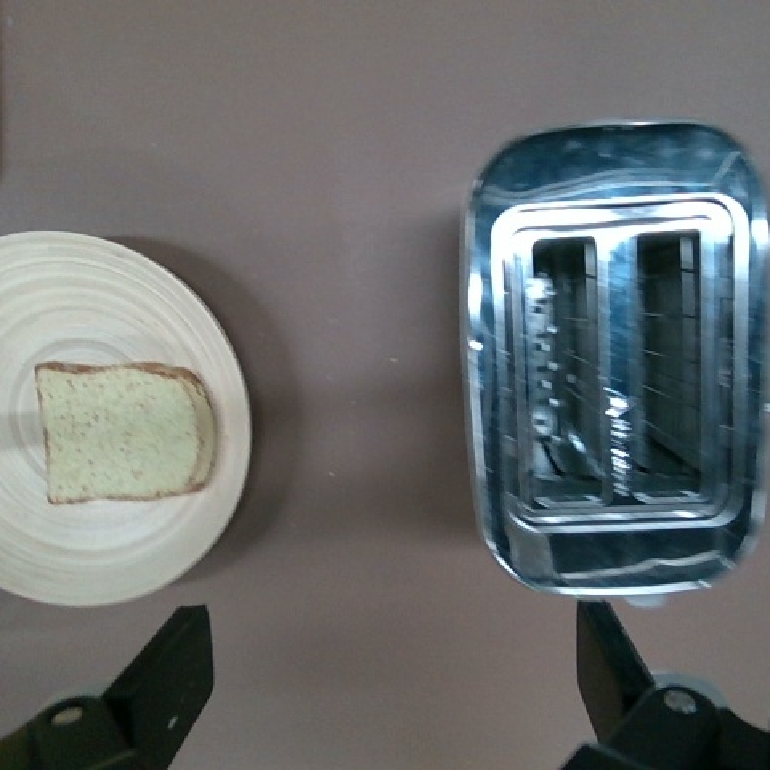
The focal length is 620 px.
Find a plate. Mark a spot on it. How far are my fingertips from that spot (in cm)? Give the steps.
Where the fingertips would meet: at (394, 613), depth ≈ 16.4 cm
Plate: at (20, 300), depth ≈ 49.3 cm
Forward = object depth − fingertip depth = 49.3 − 16.4 = 32.9 cm
Right of the fingertips ≈ -32.2 cm
Down from the fingertips ≈ -12.9 cm
Straight-line distance = √(forward² + right² + down²) = √(32.9² + (-32.2)² + (-12.9)²) = 47.8 cm
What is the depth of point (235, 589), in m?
0.55
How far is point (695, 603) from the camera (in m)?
0.52
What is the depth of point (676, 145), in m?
0.30
